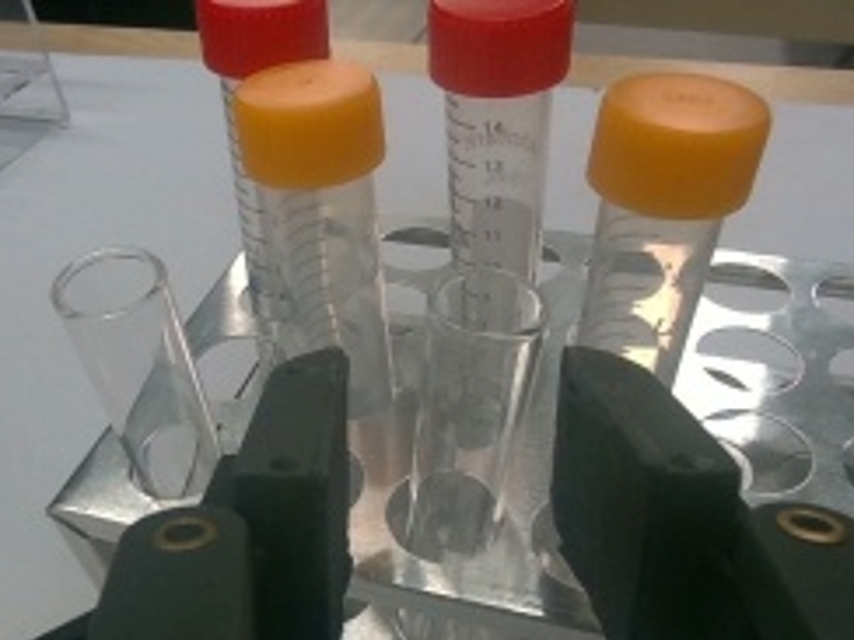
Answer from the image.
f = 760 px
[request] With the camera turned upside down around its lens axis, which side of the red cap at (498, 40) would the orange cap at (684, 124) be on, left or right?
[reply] left
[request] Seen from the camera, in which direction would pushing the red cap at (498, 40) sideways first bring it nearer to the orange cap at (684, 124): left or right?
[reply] right
